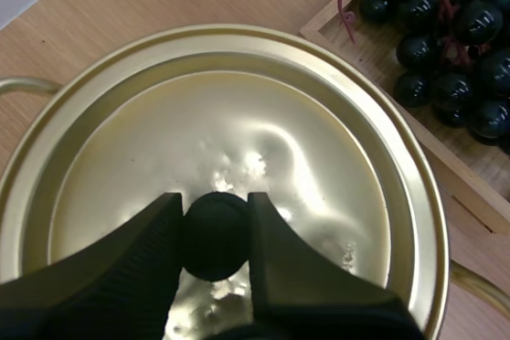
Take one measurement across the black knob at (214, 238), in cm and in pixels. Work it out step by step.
Actual size ≈ 2.9 cm
Opposite edges: (214, 192), (214, 281)
Apparent size = 281 - 192 = 89 px
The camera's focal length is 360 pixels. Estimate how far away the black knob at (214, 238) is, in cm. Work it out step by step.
Depth = focal length · actual size / apparent size = 360 · 2.9 / 89 = 11.7 cm
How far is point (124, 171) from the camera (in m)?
0.143
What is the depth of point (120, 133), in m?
0.146
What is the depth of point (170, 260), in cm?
10.8
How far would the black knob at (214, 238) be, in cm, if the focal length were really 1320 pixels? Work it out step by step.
Depth = focal length · actual size / apparent size = 1320 · 2.9 / 89 = 43.0 cm
